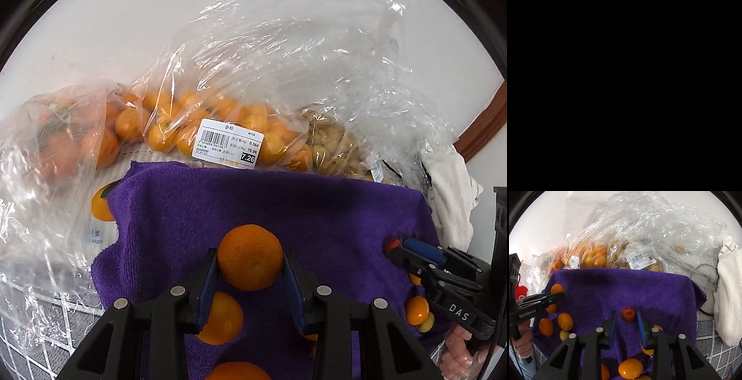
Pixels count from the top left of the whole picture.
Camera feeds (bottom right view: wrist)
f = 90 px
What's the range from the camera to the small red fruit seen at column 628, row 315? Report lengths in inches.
4.8
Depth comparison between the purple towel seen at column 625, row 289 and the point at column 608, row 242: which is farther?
point at column 608, row 242
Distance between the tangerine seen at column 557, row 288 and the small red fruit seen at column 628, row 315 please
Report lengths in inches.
6.3
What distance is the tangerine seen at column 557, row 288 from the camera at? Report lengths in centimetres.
15.1
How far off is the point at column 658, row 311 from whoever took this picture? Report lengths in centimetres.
13.2
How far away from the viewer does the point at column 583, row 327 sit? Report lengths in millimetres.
138
